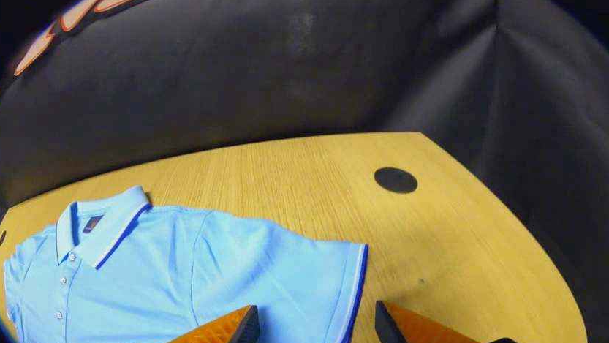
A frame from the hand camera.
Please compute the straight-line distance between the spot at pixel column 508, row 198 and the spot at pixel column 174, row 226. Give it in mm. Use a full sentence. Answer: The actual distance between the spot at pixel column 508, row 198 and the spot at pixel column 174, row 226 is close to 729 mm.
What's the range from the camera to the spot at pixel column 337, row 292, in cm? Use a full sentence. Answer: From where the picture was taken, the spot at pixel column 337, row 292 is about 13.7 cm away.
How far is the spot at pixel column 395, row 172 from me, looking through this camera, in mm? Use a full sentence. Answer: The camera sees the spot at pixel column 395, row 172 at a depth of 270 mm.
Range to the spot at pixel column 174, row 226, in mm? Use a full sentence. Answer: The z-distance from the camera to the spot at pixel column 174, row 226 is 191 mm.
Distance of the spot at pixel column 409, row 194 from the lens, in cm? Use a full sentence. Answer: In camera coordinates, the spot at pixel column 409, row 194 has a depth of 23.3 cm.
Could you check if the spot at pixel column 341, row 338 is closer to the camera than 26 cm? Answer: yes
